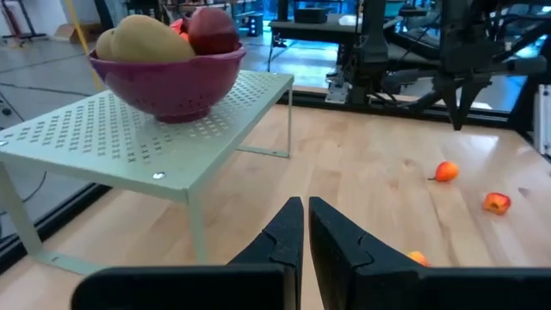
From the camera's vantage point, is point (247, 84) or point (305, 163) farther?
point (305, 163)

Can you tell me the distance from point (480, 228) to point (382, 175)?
15.7cm

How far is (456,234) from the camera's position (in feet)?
1.20

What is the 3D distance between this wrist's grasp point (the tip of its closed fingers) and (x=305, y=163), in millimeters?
404

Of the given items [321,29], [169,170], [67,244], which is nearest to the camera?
[169,170]

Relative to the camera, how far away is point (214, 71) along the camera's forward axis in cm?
24.1

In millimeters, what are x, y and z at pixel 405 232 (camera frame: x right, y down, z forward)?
(169, 98, 368)

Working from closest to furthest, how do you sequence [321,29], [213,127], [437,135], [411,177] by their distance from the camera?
[213,127] < [411,177] < [437,135] < [321,29]

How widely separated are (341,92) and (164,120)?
59.1 centimetres

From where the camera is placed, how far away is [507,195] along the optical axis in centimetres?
43.7

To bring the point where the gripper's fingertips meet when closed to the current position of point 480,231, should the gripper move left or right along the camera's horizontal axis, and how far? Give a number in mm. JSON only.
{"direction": "right", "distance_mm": 262}

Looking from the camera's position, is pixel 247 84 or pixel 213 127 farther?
pixel 247 84

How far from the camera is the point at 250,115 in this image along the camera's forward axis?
31.2 centimetres

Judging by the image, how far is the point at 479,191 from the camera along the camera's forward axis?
1.457 feet

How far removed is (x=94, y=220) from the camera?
38.3cm

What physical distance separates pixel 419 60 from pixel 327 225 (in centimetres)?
107.8

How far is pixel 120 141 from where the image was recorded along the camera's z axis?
0.847 ft

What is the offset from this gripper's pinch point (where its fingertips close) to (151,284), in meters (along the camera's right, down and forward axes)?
(-0.026, -0.003, -0.074)

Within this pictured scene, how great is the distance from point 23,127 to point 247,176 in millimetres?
291

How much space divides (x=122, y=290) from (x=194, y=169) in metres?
0.19

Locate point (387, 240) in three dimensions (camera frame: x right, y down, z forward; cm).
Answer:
(14.0, 10.5, 35.3)

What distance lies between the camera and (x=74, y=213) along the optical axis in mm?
384

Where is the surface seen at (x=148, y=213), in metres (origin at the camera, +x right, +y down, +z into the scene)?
(-0.184, 0.079, 0.395)

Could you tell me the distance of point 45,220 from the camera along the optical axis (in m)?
0.36

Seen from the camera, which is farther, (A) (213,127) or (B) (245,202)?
(B) (245,202)

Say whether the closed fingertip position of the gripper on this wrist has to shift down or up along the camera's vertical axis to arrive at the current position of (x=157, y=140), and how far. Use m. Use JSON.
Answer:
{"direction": "up", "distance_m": 0.035}

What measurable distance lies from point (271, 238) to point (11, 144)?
0.986 ft
